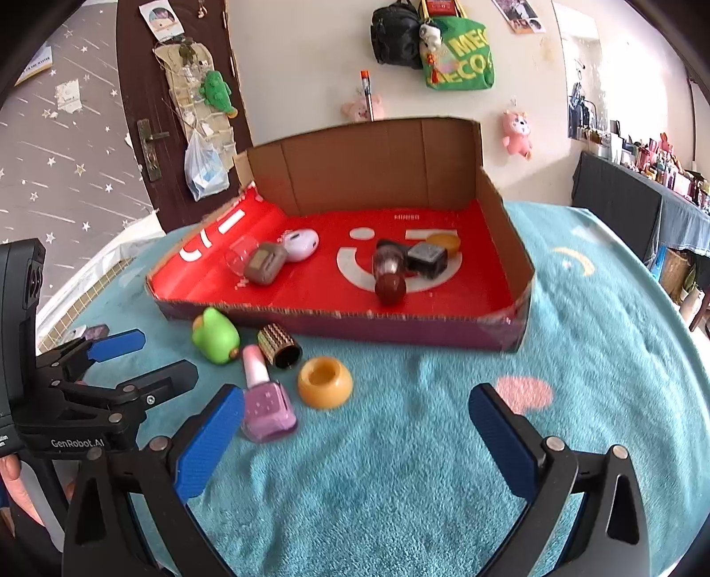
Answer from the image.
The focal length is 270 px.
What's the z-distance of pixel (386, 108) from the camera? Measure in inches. 41.7
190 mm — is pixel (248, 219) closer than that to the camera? No.
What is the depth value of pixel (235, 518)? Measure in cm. 11.3
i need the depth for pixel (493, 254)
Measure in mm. 229
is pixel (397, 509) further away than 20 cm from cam No.
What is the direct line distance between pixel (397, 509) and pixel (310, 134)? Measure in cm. 43.0
